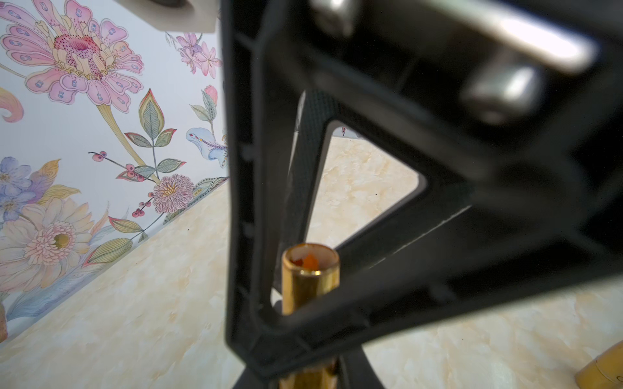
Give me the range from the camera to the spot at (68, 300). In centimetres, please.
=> 34 cm
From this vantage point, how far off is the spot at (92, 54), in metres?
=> 0.34 m
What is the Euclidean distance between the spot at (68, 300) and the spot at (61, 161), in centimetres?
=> 20 cm
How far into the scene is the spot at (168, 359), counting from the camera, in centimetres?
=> 25 cm
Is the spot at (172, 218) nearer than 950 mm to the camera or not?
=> Yes
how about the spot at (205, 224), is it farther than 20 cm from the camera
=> Yes
